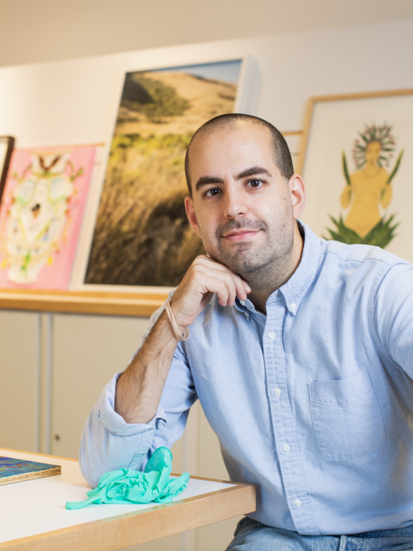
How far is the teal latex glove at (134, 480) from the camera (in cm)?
140.7
